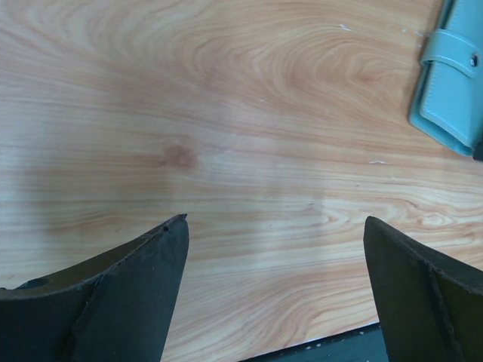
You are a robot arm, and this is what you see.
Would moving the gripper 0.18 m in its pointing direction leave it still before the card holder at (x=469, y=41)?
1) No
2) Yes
1) No

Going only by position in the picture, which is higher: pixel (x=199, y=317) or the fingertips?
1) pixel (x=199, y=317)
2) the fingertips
2) the fingertips

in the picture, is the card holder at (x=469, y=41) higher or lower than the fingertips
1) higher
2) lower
1) higher

